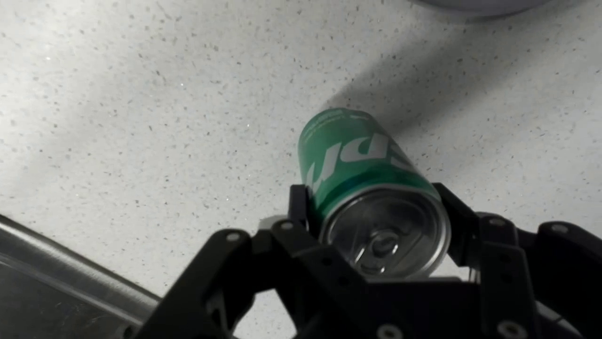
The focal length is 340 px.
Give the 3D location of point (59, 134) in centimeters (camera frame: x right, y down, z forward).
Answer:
(-16.8, -2.1, 23.5)

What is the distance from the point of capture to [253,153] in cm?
26.2

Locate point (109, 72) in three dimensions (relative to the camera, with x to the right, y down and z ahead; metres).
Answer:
(-0.125, -0.060, 0.220)

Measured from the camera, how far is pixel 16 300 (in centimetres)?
30.4

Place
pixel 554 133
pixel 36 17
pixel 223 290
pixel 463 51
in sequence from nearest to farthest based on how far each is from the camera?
1. pixel 223 290
2. pixel 36 17
3. pixel 463 51
4. pixel 554 133

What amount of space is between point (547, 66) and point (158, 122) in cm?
29.0

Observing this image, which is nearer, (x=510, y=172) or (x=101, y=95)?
(x=101, y=95)

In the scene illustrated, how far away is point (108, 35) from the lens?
8.27 inches

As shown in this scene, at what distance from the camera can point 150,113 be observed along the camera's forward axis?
0.777 ft

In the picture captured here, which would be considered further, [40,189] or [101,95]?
[40,189]

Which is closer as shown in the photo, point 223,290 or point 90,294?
point 223,290

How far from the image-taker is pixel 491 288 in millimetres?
81

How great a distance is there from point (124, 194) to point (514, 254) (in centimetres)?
25.9

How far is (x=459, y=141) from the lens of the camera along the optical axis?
11.08 inches

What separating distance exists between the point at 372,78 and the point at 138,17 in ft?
0.513

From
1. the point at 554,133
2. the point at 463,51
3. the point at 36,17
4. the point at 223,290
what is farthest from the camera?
the point at 554,133

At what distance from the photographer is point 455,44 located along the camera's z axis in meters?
0.242

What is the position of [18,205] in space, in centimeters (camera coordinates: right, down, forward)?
(-21.3, 2.9, 25.6)

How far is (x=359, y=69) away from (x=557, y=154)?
20.1 cm

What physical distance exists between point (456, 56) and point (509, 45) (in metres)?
0.040

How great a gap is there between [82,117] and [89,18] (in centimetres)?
6.6

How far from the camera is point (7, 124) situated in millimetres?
227

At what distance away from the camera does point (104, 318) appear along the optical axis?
0.326 metres
